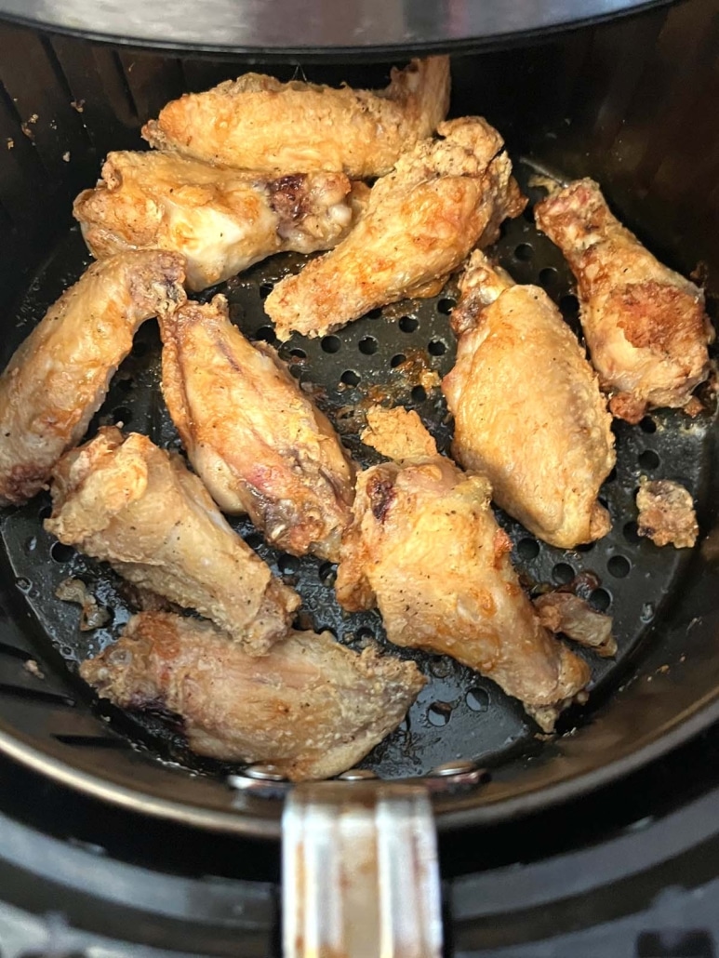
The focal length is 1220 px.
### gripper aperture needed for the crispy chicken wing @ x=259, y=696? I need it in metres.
Something like 0.034 metres.

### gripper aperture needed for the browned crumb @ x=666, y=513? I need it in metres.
Something like 0.017 metres.

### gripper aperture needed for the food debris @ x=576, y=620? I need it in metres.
Something like 0.010 metres.

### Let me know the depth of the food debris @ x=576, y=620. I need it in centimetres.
It's roughly 31.9 centimetres from the lens.

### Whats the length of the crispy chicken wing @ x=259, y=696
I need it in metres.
I make the crispy chicken wing @ x=259, y=696 about 0.081 metres.

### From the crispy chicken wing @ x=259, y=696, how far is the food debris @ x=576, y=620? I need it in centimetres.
My estimate is 8.5 centimetres.

